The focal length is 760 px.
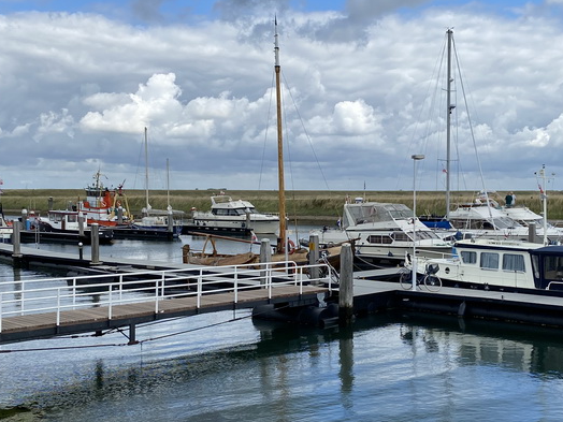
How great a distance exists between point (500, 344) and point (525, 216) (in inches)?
1299

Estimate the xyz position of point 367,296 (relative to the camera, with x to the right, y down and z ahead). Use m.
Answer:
(3.47, 3.46, 30.00)

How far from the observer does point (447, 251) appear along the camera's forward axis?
3940 cm

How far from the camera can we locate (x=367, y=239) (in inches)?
1738

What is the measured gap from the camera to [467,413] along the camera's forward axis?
16977 mm

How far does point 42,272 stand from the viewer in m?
47.4

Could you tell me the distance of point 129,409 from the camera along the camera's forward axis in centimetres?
1769

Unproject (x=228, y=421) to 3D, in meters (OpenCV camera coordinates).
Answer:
(-1.16, 4.63, 16.55)

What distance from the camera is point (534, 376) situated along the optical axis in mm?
20737

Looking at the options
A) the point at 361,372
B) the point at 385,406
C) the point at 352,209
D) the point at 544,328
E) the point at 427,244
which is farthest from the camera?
the point at 352,209

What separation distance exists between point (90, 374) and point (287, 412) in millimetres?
6568

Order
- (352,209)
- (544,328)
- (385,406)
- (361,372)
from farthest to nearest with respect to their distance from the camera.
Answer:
1. (352,209)
2. (544,328)
3. (361,372)
4. (385,406)

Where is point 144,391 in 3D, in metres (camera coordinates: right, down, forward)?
(-3.45, 4.59, 19.32)

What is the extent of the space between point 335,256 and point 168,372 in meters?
18.3

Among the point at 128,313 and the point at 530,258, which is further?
the point at 530,258

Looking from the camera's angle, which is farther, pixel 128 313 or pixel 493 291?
pixel 493 291

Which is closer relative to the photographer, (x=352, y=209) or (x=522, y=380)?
(x=522, y=380)

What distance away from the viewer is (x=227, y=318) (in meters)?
30.6

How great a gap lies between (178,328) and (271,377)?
25.7 ft

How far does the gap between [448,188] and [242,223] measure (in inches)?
1223

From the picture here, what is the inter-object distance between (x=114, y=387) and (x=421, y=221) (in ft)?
113

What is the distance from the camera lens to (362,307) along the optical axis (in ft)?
98.4

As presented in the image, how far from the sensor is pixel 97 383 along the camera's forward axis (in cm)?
2005
